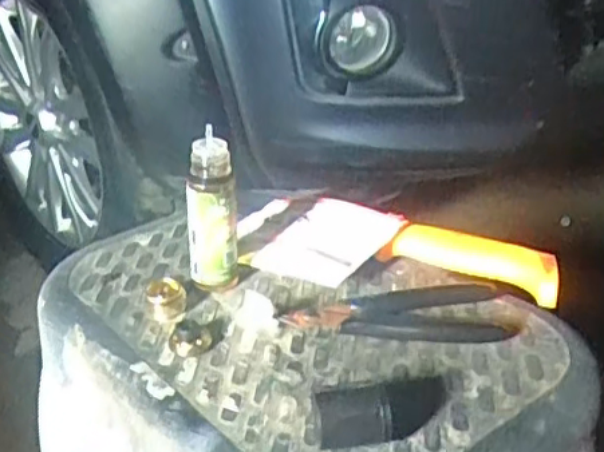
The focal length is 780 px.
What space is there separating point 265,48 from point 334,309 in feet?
1.729

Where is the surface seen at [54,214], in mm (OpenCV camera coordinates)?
(-465, -21, 1444)

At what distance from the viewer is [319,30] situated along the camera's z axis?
874 mm

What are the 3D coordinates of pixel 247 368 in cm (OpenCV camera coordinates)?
(-3.0, 7.8, 42.4)

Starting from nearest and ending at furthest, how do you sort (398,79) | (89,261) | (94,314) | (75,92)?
1. (94,314)
2. (89,261)
3. (398,79)
4. (75,92)

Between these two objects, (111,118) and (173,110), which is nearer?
(173,110)

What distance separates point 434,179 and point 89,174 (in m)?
0.575

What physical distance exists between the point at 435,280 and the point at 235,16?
0.517 m

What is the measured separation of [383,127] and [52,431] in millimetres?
576

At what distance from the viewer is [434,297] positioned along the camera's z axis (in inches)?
18.34

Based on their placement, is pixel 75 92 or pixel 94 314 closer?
pixel 94 314

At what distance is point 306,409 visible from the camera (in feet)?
1.278

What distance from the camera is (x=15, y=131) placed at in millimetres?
1424

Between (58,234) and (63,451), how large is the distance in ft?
3.147

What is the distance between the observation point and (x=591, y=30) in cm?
97.8

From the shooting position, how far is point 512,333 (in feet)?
1.450

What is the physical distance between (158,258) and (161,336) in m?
0.088

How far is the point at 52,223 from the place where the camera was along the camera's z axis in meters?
1.456

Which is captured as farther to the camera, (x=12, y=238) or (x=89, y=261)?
(x=12, y=238)

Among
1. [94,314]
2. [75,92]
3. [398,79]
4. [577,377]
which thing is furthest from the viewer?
[75,92]

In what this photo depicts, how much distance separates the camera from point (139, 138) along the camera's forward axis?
1.043m

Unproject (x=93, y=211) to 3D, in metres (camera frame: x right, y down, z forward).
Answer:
(-0.359, -0.024, 1.325)

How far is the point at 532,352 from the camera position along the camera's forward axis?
16.94 inches
